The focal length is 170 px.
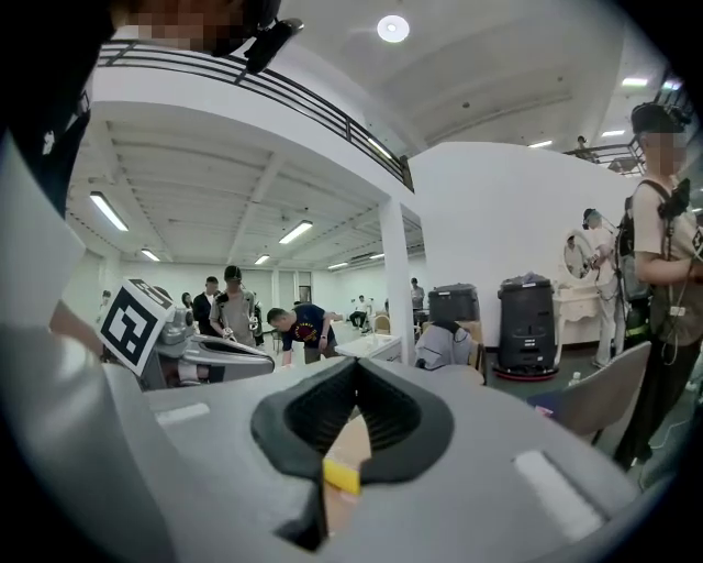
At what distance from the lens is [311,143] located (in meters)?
1.260

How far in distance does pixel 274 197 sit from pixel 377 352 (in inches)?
98.59

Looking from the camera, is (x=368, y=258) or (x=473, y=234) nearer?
(x=473, y=234)

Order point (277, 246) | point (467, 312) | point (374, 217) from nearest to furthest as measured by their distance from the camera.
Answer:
point (467, 312) → point (374, 217) → point (277, 246)

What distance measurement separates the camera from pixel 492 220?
1.970 metres

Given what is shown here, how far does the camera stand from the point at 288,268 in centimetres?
582.0

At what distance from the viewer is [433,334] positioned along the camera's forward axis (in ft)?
4.234

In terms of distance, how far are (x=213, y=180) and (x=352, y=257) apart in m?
4.344

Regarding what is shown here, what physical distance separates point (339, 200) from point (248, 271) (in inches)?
173.73

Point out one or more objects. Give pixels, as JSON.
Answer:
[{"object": "cob", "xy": [339, 474]}]

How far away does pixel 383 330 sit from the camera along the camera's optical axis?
530.3 centimetres

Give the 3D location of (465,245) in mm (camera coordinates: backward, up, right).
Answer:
(-2262, 473, 1662)

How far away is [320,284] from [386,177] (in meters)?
4.900

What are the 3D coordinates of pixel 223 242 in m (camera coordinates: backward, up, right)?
(-3.467, 0.854, -3.310)

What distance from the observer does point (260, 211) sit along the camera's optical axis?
2.531 metres

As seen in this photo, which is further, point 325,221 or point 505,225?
point 325,221

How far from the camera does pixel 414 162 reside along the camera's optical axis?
111.57 inches

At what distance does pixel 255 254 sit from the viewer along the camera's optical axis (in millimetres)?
4639
